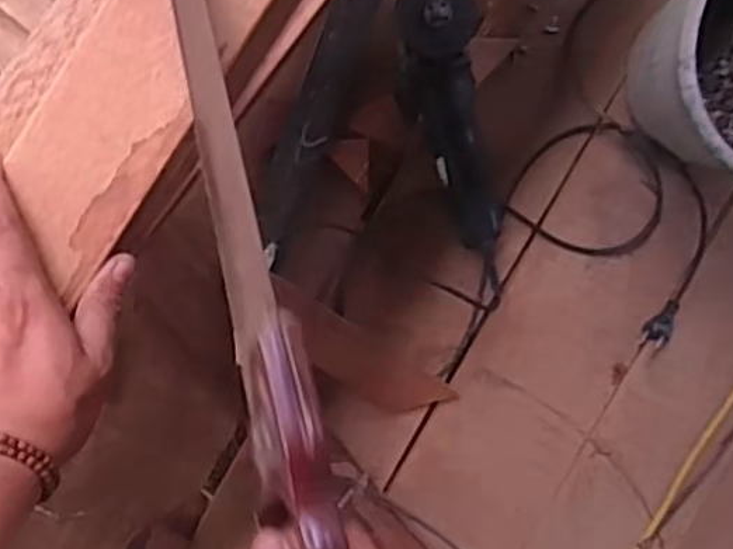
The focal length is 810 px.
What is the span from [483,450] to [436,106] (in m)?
0.425

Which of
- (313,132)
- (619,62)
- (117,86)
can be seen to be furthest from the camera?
(619,62)

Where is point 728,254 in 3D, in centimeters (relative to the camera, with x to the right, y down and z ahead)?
(44.9, -2.1, 104.8)

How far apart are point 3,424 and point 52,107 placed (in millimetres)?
152

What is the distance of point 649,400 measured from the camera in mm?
1048

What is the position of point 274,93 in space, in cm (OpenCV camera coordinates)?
(-10.1, -19.4, 88.9)

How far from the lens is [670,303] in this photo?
1045mm

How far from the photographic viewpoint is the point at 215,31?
1.313 ft

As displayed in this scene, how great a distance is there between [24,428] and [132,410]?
58.4 cm

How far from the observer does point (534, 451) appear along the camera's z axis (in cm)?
101.7

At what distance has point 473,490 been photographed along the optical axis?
1.019 meters

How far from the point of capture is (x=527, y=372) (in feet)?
3.298

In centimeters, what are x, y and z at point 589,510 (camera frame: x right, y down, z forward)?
(28.4, 30.3, 103.4)

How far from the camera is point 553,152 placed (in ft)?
3.283

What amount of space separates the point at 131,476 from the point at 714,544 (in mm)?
754

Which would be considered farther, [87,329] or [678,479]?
[678,479]

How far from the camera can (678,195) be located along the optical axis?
1012 millimetres

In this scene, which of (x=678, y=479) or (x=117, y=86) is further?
(x=678, y=479)

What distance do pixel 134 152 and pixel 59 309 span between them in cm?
8.5

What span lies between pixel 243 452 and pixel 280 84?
430mm

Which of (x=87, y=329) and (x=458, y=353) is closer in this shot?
(x=87, y=329)

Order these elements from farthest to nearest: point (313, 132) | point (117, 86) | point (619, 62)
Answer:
point (619, 62) → point (313, 132) → point (117, 86)

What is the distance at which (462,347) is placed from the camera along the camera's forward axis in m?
0.996
